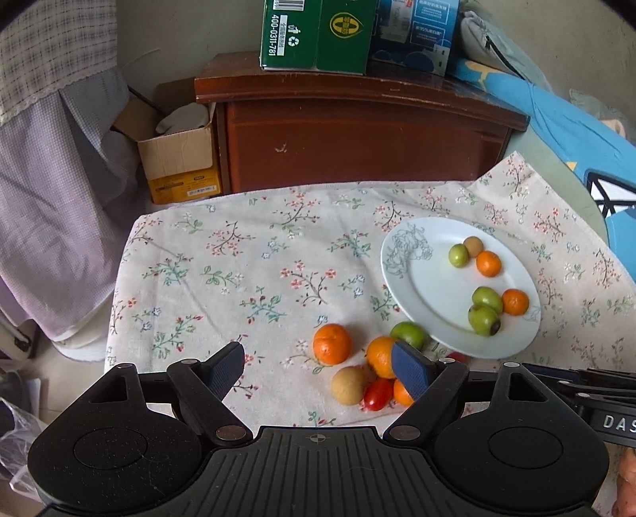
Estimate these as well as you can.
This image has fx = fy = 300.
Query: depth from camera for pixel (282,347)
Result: It's roughly 246 millimetres from the lens.
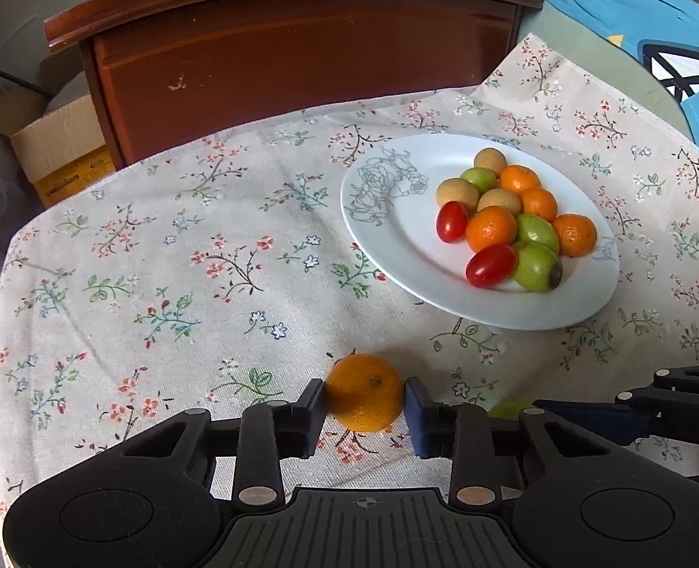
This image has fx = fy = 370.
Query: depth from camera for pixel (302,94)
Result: It's roughly 318 millimetres from the lens.
